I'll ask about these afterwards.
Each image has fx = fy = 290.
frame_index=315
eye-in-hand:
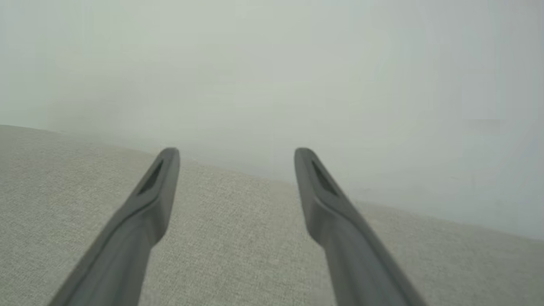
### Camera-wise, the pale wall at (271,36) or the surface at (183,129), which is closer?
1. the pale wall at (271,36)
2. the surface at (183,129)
1. the pale wall at (271,36)

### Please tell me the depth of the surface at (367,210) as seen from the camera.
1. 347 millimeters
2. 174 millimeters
1. 347 millimeters

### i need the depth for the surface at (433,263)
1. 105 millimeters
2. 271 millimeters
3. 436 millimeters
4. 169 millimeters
2. 271 millimeters

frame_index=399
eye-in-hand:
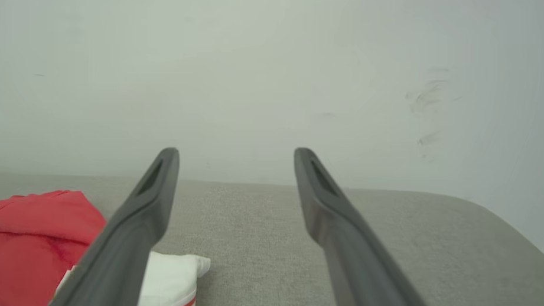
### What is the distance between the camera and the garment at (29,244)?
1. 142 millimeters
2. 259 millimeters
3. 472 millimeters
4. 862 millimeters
2. 259 millimeters

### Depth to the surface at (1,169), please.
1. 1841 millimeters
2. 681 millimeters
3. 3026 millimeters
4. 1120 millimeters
2. 681 millimeters

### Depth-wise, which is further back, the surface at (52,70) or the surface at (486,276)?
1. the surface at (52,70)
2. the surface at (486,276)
1. the surface at (52,70)

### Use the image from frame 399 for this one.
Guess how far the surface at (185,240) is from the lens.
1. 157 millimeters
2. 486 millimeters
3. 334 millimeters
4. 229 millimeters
3. 334 millimeters

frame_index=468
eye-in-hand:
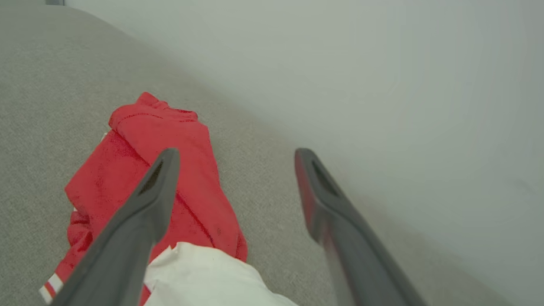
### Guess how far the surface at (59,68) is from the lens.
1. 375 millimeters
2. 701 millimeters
1. 375 millimeters

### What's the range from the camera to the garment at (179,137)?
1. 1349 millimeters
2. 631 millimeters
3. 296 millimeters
3. 296 millimeters

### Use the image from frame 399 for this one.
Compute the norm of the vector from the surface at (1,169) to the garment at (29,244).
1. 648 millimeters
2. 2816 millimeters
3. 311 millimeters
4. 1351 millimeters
1. 648 millimeters

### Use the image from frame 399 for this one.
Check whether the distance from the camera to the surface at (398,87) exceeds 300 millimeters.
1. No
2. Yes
2. Yes

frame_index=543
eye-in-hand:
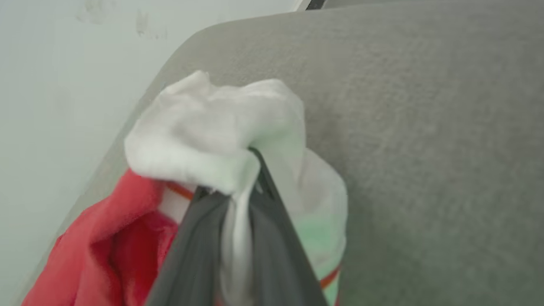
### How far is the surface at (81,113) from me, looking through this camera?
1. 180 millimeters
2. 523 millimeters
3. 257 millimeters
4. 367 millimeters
2. 523 millimeters

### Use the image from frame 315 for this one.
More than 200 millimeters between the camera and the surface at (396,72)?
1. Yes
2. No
1. Yes

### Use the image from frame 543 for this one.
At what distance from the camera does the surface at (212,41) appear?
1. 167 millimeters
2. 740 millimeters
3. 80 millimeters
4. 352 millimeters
4. 352 millimeters

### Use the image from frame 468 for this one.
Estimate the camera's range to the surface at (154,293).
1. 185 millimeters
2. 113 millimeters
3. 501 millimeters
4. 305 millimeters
1. 185 millimeters

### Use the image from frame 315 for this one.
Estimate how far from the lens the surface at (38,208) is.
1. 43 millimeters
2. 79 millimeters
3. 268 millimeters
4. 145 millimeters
3. 268 millimeters

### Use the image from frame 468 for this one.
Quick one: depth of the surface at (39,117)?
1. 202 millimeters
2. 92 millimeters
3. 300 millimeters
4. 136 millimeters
3. 300 millimeters

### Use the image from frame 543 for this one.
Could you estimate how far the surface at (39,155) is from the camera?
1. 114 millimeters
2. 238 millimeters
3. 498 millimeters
3. 498 millimeters

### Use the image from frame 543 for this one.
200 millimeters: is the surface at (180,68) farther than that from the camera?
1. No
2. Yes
2. Yes

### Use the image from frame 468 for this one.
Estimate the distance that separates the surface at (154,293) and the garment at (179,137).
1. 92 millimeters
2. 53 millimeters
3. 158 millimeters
3. 158 millimeters

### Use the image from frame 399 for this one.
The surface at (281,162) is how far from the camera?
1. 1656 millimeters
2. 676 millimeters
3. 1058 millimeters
2. 676 millimeters

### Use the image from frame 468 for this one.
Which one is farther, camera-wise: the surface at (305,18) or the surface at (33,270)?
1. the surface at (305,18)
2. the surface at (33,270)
1. the surface at (305,18)

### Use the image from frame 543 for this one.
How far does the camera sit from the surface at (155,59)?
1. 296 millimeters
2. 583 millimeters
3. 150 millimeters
2. 583 millimeters

